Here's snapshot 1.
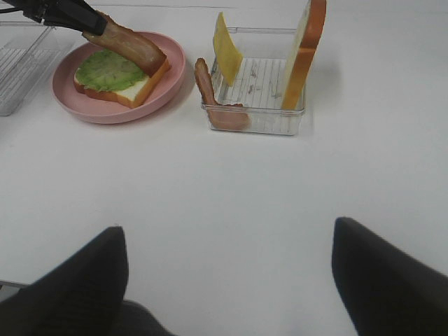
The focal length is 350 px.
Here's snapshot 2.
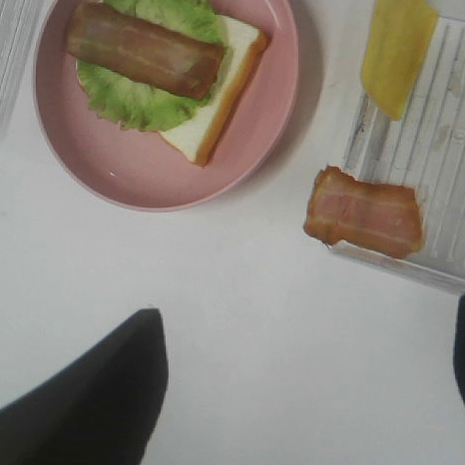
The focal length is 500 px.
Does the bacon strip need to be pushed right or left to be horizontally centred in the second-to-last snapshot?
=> right
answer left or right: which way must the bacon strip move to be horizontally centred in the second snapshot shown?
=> left
